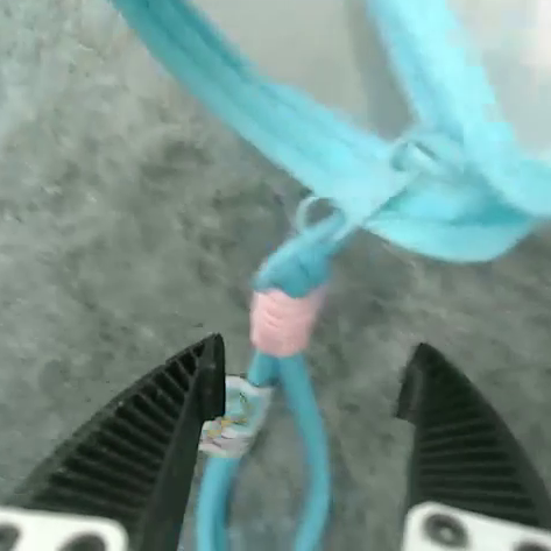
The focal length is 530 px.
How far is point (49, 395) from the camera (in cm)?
19.1
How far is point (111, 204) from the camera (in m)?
0.21
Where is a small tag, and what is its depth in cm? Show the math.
Location: (228, 435)
Endpoints: (217, 456), (252, 384)
Size in the image = √((252 - 217)² + (456 - 384)²) = 80 px
Physical size ≈ 2.7 cm
Depth = focal length × physical size / size in the image = 530 × 2.7 / 80 = 17.9 cm
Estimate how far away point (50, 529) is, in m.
0.07
